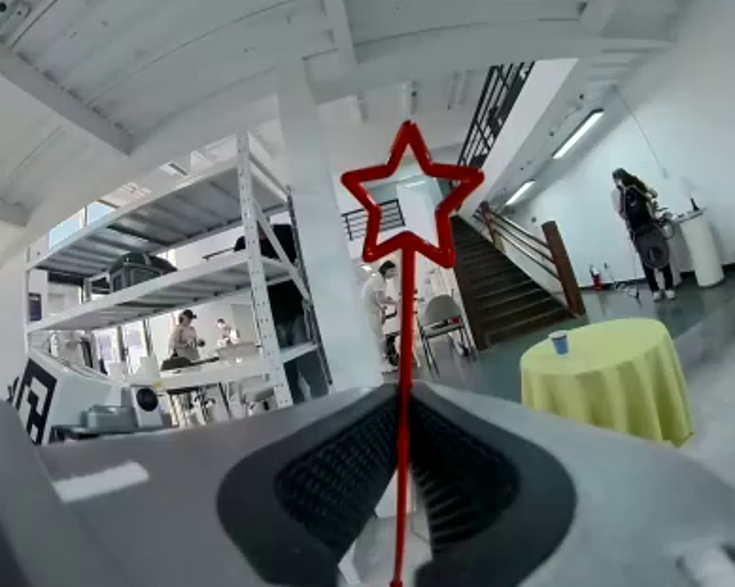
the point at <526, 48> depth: 1.39m
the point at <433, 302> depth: 2.87m
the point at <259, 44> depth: 1.35m
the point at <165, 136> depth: 1.76m
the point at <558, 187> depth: 4.15m
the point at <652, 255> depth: 1.96m
